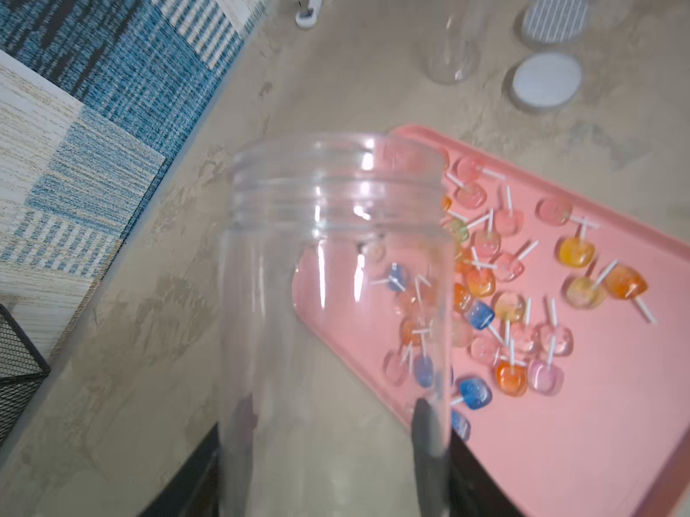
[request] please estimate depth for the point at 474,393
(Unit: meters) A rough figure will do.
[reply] 0.24
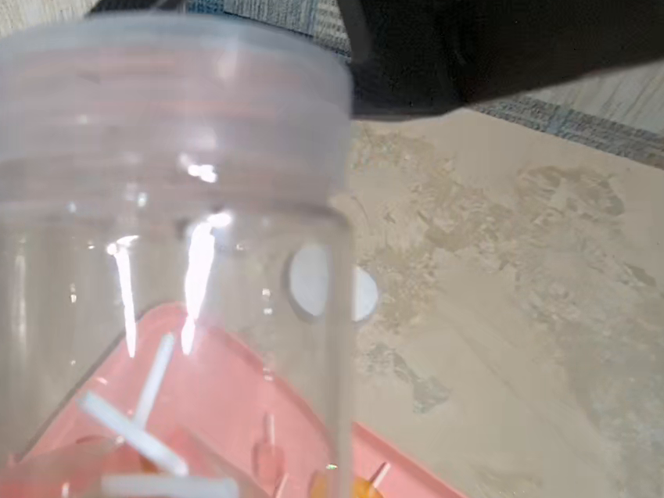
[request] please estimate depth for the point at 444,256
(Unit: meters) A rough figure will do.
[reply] 0.48
